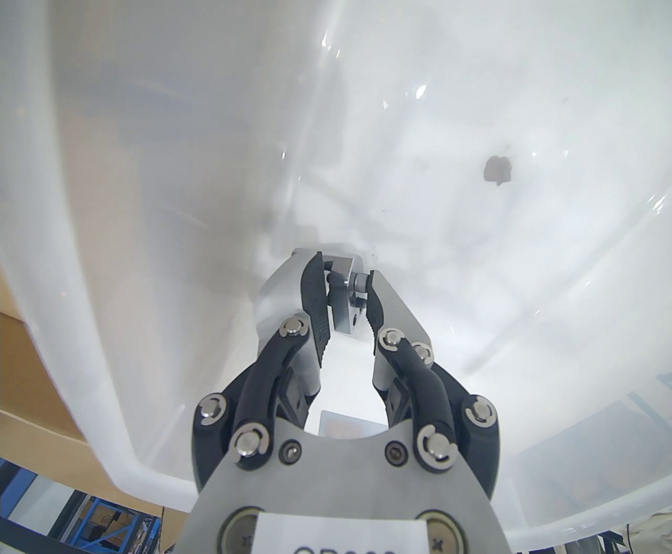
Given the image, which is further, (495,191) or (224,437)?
(495,191)

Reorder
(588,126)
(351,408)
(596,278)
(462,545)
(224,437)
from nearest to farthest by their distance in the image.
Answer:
1. (462,545)
2. (224,437)
3. (588,126)
4. (596,278)
5. (351,408)

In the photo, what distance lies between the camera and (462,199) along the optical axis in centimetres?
11.1

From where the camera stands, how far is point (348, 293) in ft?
0.410

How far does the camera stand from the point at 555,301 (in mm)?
140

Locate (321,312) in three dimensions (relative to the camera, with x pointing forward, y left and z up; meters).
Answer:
(0.117, 0.005, -0.015)

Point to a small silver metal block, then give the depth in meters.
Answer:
(345, 307), 0.129 meters

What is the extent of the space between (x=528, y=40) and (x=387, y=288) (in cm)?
10.5

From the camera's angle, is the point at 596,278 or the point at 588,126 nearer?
the point at 588,126

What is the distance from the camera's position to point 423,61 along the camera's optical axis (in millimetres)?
84

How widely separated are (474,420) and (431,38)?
12.3cm

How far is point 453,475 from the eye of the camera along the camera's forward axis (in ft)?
0.187

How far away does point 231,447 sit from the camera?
60 millimetres

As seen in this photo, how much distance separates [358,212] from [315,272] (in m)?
0.035

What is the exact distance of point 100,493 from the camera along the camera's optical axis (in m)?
0.283

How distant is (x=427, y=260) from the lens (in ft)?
0.428

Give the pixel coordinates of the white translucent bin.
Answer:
(79, 263)

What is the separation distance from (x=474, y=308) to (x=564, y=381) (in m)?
0.117

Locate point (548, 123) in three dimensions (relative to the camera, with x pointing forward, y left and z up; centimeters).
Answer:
(9.1, -8.5, 6.1)
